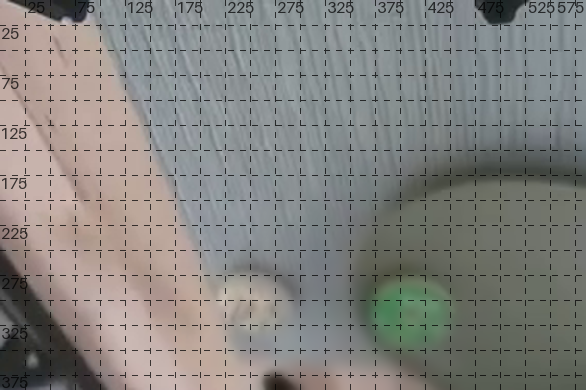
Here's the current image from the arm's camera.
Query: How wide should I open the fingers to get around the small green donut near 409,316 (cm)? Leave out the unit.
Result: 4.9
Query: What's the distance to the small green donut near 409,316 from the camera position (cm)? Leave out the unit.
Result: 38.7
